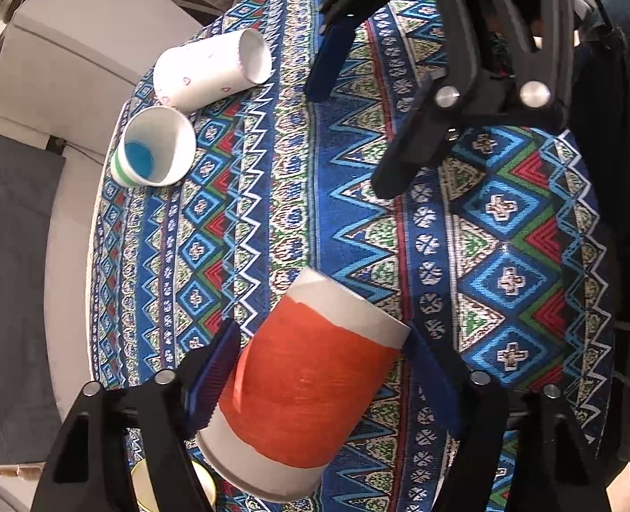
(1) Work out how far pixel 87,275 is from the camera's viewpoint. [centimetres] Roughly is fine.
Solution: around 34 cm
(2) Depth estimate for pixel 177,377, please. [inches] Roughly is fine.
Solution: around 3 in
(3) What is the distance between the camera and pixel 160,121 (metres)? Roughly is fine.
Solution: around 0.21 m
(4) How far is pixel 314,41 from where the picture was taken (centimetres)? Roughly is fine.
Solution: around 19 cm
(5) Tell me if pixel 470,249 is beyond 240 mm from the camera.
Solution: nope
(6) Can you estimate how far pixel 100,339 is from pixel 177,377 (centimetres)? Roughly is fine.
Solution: around 34 cm
